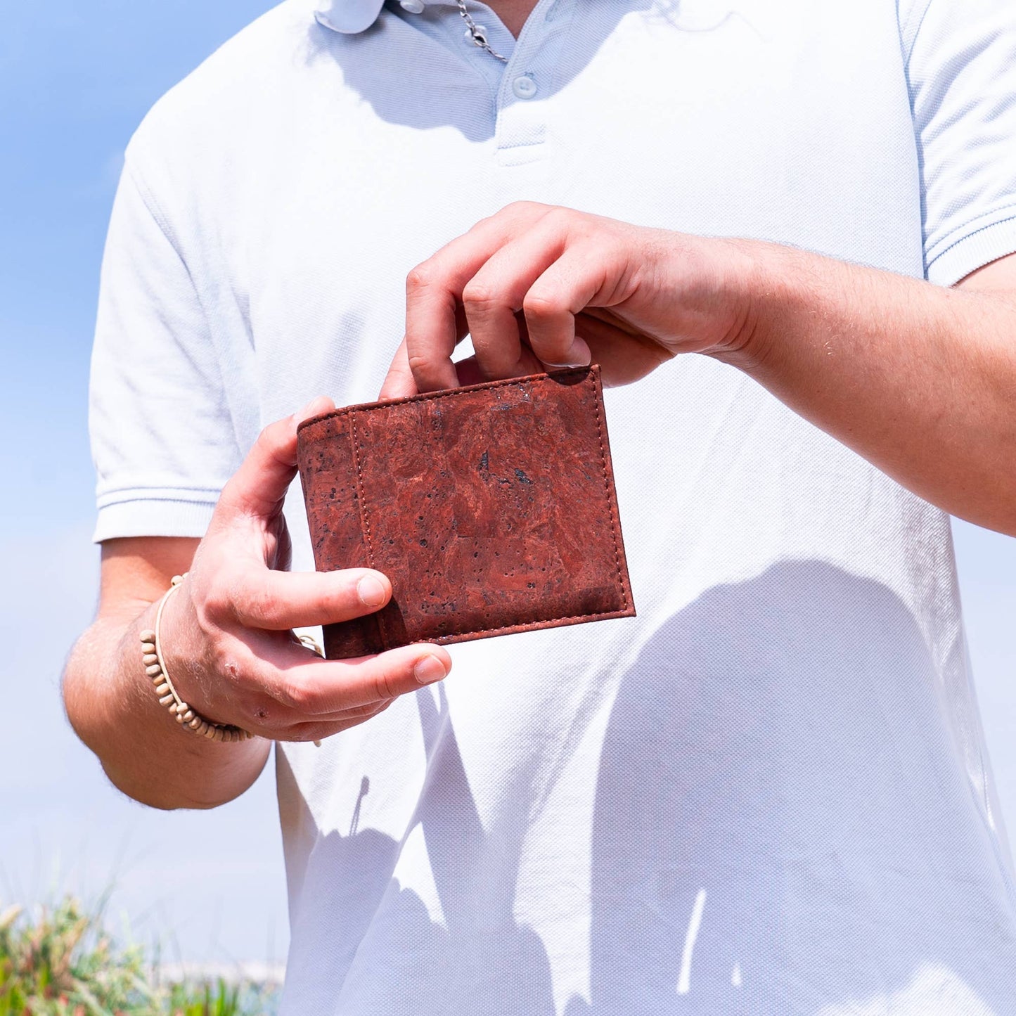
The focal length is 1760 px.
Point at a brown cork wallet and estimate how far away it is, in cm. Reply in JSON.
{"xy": [470, 510], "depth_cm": 60.9}
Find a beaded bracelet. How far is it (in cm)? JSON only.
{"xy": [168, 687], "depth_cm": 68.9}
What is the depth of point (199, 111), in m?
0.852
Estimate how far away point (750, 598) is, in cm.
69.9
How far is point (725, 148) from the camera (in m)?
0.740
